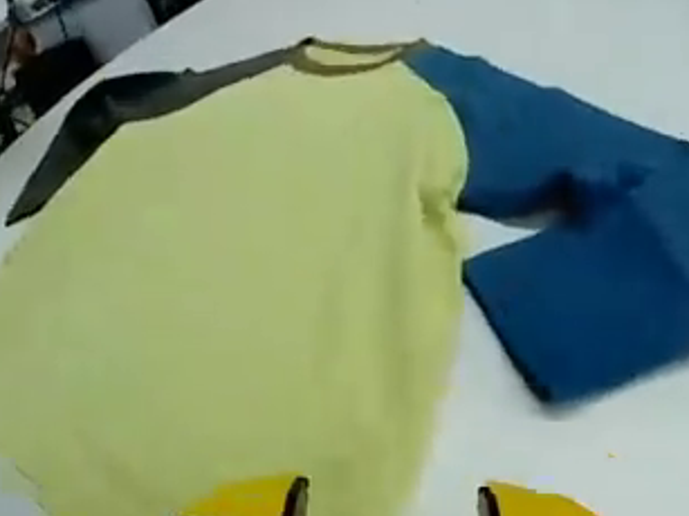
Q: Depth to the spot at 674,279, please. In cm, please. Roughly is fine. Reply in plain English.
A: Relative to the camera, the spot at 674,279 sits at a depth of 18 cm.
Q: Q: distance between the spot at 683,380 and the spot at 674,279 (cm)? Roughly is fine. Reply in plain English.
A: Taking depth into account, the spot at 683,380 and the spot at 674,279 are 5 cm apart.
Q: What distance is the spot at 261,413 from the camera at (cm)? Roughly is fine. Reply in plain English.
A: The camera is separated from the spot at 261,413 by 19 cm.
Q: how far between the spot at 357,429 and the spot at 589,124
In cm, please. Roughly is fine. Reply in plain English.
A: In the real scene, the spot at 357,429 and the spot at 589,124 are separated by 24 cm, point to point.
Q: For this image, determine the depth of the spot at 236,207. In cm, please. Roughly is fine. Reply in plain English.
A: The range from the camera to the spot at 236,207 is 29 cm.
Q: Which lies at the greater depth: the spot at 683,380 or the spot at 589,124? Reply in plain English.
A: Looking at the spot at 683,380 and the spot at 589,124, the one further back is the spot at 589,124.
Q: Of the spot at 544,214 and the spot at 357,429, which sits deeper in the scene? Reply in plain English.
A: Of the spot at 544,214 and the spot at 357,429, the more distant from the viewpoint is the spot at 544,214.
